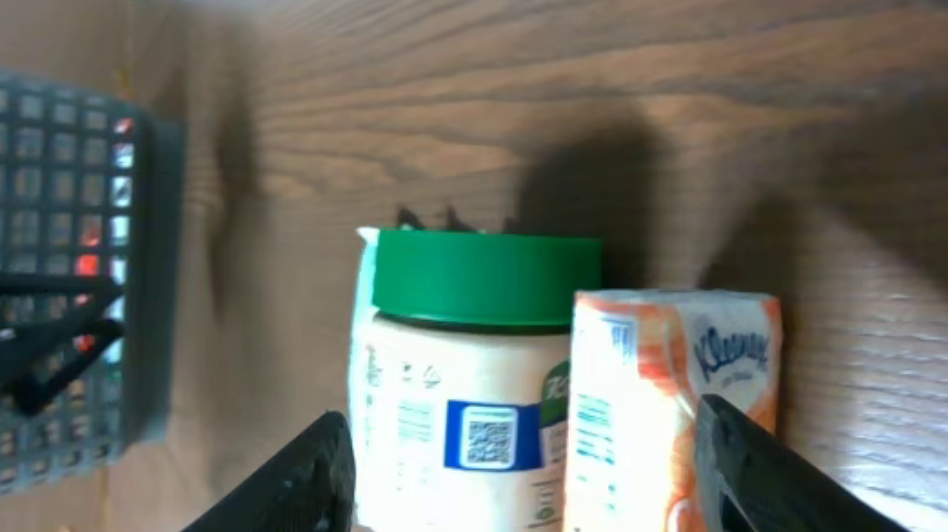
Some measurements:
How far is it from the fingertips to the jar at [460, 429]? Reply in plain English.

Straight-line range from the fingertips to the jar at [460, 429]: 50 millimeters.

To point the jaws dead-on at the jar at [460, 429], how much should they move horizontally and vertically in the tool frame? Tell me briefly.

Shift 12 millimeters to the left and 30 millimeters down.

